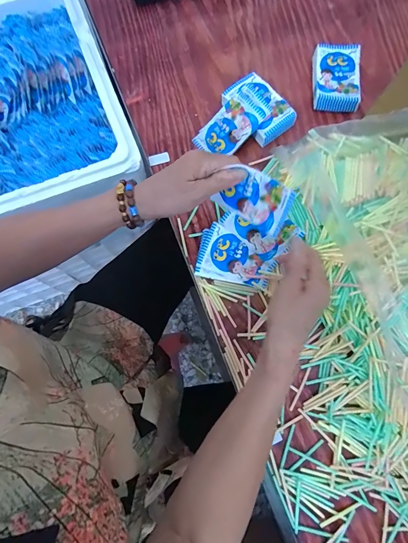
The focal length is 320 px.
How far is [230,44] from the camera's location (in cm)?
57.8

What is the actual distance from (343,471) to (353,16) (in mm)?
745

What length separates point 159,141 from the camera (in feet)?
1.740

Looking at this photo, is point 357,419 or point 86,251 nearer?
point 357,419

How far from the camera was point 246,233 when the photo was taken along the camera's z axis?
0.469 meters

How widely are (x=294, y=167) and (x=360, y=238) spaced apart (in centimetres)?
13.7

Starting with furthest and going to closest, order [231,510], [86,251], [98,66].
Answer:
1. [86,251]
2. [98,66]
3. [231,510]

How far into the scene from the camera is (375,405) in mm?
402

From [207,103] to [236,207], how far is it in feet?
0.864

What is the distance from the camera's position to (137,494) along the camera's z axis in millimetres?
350

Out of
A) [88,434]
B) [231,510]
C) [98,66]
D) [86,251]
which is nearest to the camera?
[88,434]

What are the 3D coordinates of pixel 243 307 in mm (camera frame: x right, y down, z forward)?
(56, 51, 462)

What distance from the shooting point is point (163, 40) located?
57.4 cm

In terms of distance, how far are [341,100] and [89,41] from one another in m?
0.443

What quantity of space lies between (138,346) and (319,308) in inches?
12.08

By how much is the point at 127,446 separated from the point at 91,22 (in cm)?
69.4

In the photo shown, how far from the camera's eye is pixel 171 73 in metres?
0.560

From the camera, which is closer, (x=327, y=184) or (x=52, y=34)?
(x=327, y=184)

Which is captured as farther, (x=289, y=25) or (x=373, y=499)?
(x=289, y=25)

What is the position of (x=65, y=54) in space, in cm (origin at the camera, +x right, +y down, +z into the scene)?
(-24.7, -38.6, 57.5)

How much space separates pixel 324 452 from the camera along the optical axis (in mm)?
414

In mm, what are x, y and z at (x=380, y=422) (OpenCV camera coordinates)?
(219, 188, 402)

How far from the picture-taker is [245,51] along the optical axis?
57.3cm
